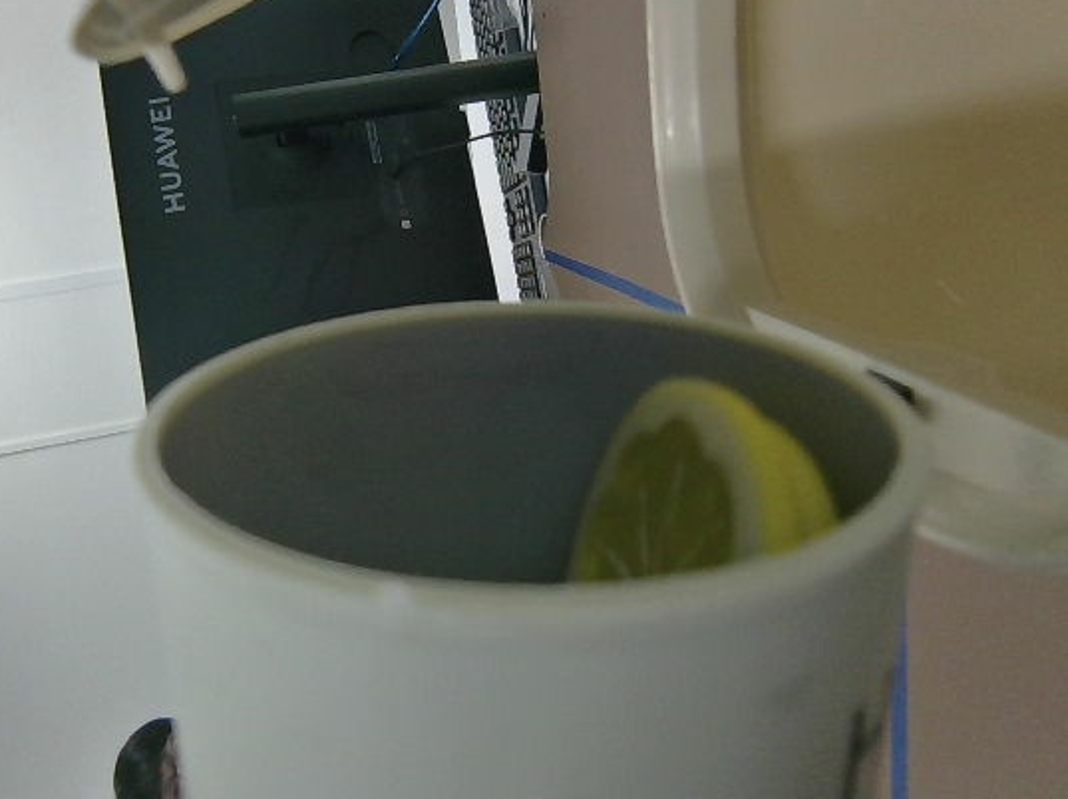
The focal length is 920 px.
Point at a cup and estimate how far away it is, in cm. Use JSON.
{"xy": [512, 642], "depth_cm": 7.0}
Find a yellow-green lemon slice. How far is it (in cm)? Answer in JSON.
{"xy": [701, 481], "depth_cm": 11.3}
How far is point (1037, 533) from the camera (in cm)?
11.5
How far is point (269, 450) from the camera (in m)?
0.126
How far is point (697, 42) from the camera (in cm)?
18.9
